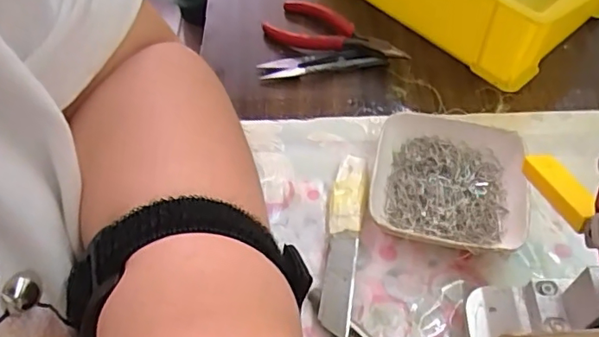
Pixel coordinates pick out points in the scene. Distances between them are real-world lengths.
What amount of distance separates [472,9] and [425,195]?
0.147 m

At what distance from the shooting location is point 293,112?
1.338ft

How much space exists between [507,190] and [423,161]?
0.189 ft

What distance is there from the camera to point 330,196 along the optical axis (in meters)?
0.361

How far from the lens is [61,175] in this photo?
0.672ft

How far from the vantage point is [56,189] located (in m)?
0.207

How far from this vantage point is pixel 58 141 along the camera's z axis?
0.654 ft

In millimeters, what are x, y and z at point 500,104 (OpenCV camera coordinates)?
(150, -47, 407)

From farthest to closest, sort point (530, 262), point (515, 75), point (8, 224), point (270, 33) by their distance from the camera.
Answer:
point (270, 33)
point (515, 75)
point (530, 262)
point (8, 224)

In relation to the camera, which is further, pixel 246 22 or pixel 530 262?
pixel 246 22

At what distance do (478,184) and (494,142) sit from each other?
34 mm

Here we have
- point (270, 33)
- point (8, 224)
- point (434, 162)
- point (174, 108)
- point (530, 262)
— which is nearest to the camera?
point (8, 224)

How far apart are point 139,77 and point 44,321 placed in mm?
111

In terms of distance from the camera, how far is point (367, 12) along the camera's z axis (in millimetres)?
486

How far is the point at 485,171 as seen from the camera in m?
0.363

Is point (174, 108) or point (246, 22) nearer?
point (174, 108)

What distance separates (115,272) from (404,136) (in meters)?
0.252

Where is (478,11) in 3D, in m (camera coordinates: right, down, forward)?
(0.128, -0.111, 0.392)

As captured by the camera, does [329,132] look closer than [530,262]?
No

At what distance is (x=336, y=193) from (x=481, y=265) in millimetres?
100

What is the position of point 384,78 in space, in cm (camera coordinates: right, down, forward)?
(6.7, -7.0, 43.0)

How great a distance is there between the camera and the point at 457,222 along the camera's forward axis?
33.4cm

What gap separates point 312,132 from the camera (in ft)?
1.302
